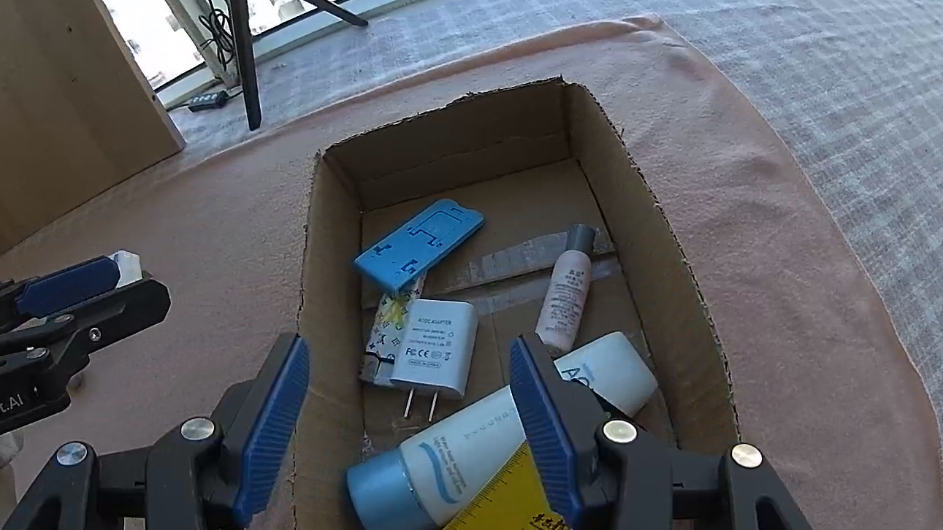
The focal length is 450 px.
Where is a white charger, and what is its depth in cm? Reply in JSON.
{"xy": [434, 353], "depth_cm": 21.4}
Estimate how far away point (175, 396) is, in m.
0.28
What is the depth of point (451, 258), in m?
0.27
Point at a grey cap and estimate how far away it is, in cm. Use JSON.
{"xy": [581, 238], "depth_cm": 23.1}
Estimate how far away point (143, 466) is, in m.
0.07
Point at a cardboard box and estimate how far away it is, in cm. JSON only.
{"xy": [536, 156], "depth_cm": 28.5}
